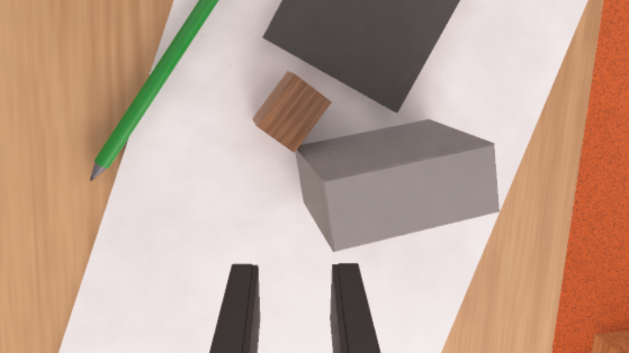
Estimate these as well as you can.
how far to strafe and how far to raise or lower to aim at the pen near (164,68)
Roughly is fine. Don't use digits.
Left seven centimetres / up two centimetres.

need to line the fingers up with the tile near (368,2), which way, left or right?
Right.

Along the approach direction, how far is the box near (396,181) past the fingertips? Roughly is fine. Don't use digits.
Nine centimetres.

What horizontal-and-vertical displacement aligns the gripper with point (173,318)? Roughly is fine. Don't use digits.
Left eight centimetres / down thirteen centimetres.

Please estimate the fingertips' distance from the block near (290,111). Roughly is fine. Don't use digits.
Fourteen centimetres.

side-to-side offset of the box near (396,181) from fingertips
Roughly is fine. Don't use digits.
Right five centimetres.

